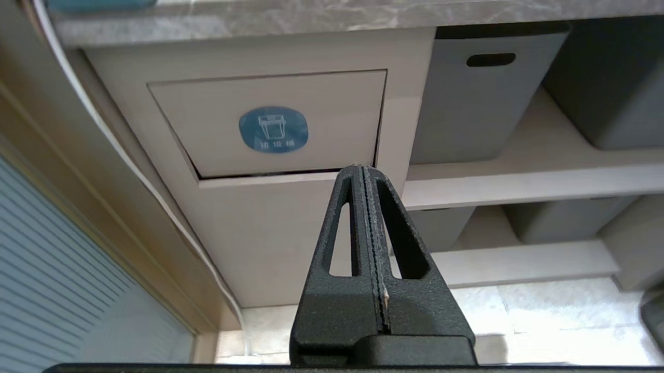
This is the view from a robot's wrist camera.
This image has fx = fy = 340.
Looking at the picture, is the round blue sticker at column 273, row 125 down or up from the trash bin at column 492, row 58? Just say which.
down
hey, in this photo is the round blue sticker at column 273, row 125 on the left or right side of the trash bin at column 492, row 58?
left
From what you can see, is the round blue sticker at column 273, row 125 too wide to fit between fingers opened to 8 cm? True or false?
true
